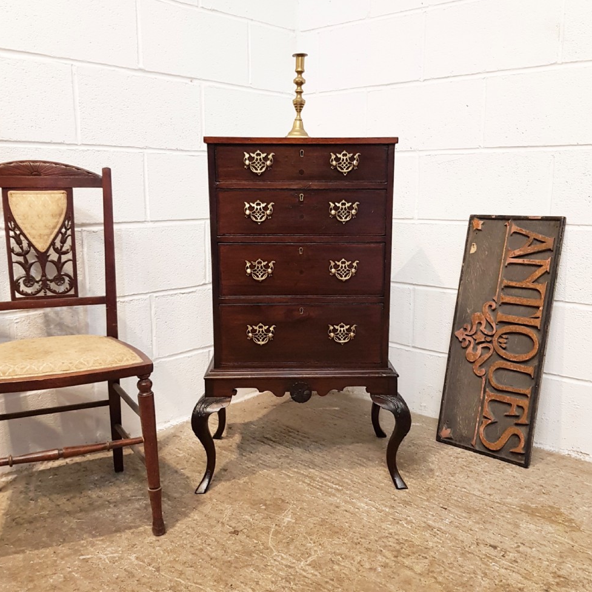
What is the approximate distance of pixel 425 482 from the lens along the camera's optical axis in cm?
190

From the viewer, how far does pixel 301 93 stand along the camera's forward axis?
1.88 meters

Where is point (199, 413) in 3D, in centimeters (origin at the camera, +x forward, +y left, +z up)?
(183, 31, -38)

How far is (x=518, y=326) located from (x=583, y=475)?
55 centimetres

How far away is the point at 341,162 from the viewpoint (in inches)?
68.2

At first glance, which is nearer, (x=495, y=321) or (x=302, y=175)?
(x=302, y=175)

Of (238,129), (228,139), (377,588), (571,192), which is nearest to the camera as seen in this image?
(377,588)

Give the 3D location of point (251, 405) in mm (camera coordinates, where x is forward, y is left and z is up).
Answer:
(2588, 203, -501)

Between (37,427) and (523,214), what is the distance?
6.38 ft

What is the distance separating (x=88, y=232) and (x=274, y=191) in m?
0.74

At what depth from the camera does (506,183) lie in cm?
214

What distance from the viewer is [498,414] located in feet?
6.88

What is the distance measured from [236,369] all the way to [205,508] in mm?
439

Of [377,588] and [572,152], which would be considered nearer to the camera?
[377,588]

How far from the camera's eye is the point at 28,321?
195 cm

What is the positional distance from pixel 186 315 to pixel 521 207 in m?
1.41

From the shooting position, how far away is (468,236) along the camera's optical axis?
7.34 feet

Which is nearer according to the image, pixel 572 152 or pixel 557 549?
pixel 557 549

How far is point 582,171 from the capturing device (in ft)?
6.46

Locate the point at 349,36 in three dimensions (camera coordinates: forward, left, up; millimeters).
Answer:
(2466, -237, 1140)

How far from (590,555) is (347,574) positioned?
667 millimetres

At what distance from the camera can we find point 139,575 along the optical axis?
4.74ft

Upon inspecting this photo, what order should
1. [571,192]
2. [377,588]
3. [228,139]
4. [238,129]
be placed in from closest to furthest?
[377,588] → [228,139] → [571,192] → [238,129]
